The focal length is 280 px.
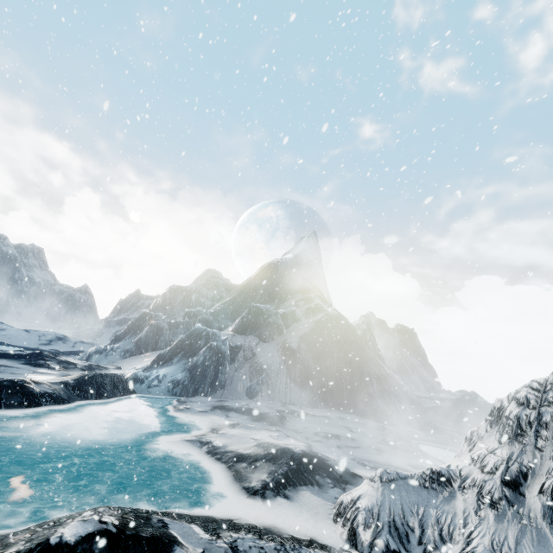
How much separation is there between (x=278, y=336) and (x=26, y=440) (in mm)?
24775

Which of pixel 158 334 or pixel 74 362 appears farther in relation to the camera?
pixel 158 334

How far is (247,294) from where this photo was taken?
5088 centimetres

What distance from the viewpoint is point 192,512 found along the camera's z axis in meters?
6.31

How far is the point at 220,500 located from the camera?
7.25 metres

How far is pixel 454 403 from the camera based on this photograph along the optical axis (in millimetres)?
32156

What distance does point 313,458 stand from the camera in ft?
31.1

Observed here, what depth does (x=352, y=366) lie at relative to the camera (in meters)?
28.6

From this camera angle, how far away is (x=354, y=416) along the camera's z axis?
23.6 meters

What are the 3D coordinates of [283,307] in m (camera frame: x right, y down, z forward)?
(1.10, 4.58, 41.31)

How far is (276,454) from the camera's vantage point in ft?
31.2

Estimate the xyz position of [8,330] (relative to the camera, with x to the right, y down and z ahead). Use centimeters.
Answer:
(-4463, 898, 4600)

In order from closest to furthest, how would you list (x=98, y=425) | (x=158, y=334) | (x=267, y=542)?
1. (x=267, y=542)
2. (x=98, y=425)
3. (x=158, y=334)

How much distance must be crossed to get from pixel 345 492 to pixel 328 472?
3.08 ft

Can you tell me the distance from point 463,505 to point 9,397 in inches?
668

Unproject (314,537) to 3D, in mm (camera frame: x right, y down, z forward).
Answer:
(832, 5653, 5980)

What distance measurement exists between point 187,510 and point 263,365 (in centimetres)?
2076

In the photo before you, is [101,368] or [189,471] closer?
[189,471]

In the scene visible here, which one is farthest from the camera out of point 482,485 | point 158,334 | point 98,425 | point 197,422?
point 158,334

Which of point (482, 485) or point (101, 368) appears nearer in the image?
point (482, 485)

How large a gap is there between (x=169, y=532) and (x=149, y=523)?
384 millimetres

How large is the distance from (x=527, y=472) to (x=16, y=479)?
12.5m

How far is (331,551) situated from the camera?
221 inches
